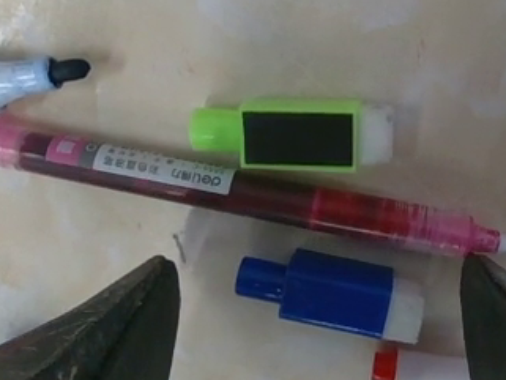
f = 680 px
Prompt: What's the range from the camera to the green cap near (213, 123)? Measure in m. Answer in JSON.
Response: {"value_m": 0.139}

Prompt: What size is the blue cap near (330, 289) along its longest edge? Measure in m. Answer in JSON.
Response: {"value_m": 0.033}

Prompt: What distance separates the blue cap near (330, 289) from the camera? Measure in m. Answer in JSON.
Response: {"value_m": 0.144}

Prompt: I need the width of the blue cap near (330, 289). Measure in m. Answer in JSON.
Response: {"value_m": 0.015}

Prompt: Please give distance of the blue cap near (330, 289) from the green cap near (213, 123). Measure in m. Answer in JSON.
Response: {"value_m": 0.042}

